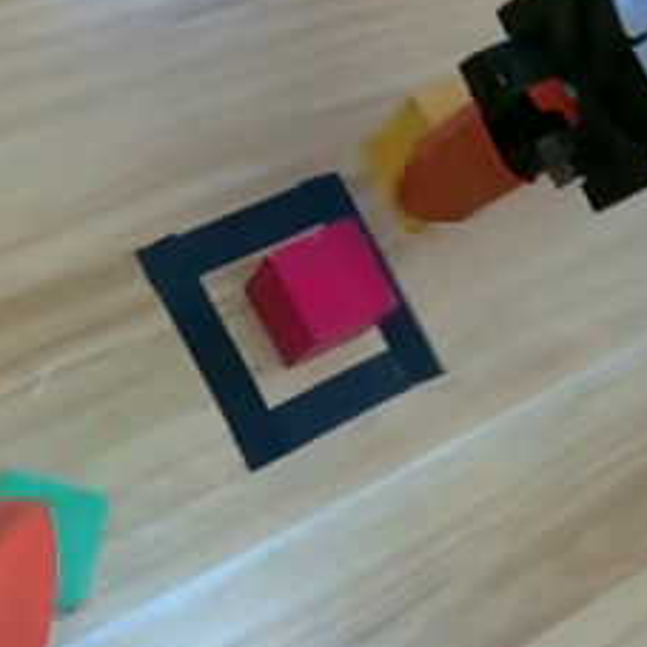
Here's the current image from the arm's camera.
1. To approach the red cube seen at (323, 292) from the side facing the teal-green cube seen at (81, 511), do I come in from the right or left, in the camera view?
left
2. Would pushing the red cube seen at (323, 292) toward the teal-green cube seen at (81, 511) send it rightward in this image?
no
